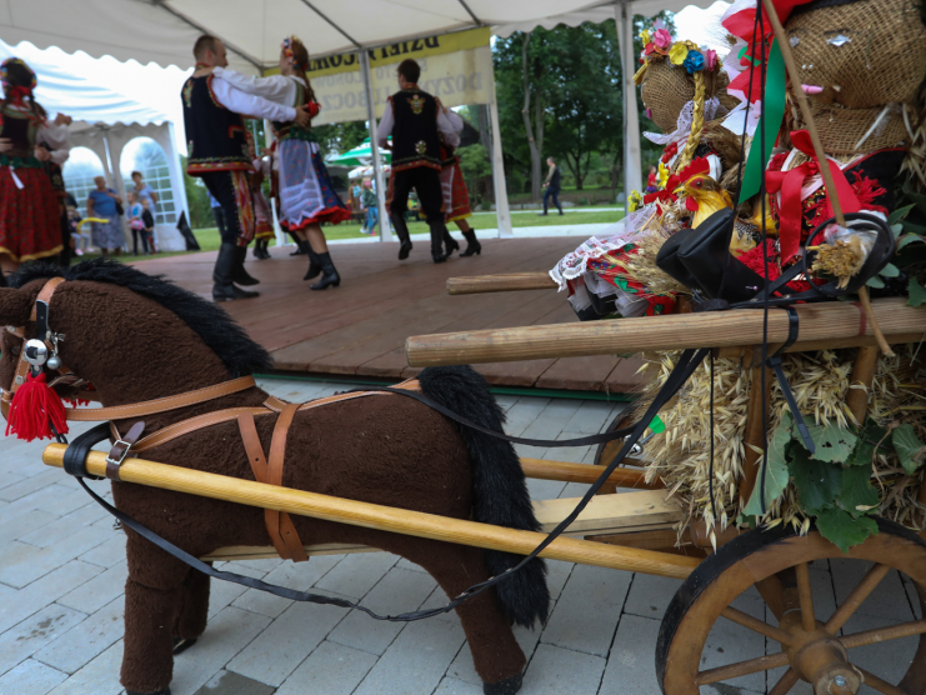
How far into the scene is the wooden pole at (379,516), counting from the camera?
Answer:
1.115 meters.
Distance of the brown plush horse at (319,459) from the lens?
Answer:
1.187 meters.
